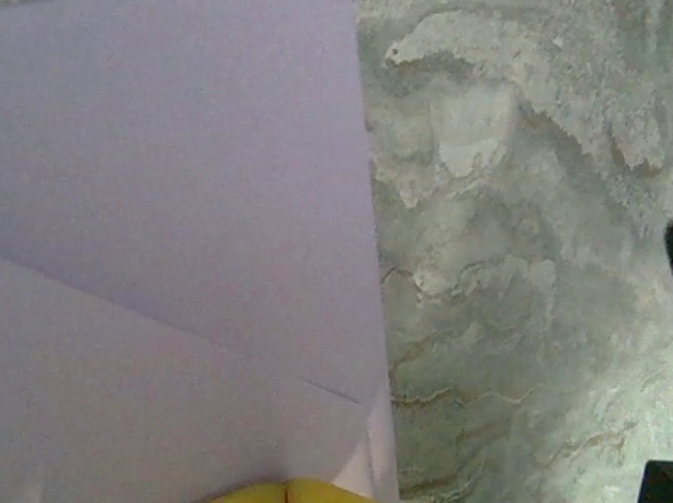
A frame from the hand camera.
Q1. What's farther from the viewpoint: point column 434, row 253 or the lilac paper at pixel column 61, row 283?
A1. point column 434, row 253

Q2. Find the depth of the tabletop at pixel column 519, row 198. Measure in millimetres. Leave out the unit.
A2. 132

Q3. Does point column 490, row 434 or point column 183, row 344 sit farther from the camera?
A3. point column 490, row 434

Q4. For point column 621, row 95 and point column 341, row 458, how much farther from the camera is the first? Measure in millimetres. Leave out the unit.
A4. 59

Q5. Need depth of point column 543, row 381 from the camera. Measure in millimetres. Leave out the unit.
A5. 154

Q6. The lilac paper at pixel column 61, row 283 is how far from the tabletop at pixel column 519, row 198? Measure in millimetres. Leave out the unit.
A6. 94

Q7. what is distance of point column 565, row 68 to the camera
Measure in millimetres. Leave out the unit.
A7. 137

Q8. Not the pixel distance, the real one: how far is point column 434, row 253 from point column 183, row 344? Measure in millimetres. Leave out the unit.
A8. 53

